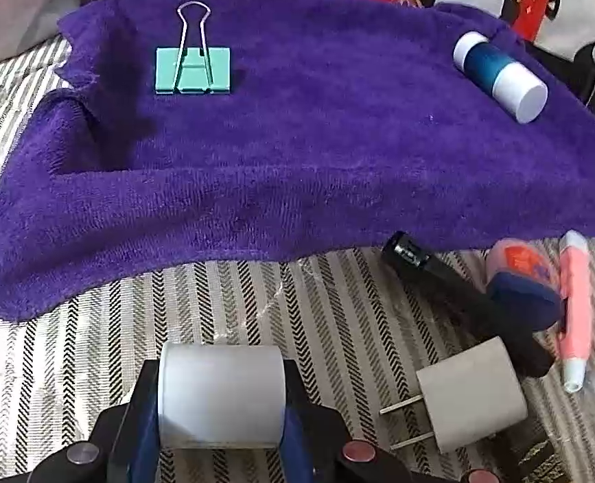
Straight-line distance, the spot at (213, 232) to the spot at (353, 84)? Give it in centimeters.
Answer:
15.9
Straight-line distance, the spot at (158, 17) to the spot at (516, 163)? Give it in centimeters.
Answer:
24.8
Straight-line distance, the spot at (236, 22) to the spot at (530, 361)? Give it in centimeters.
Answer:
26.6
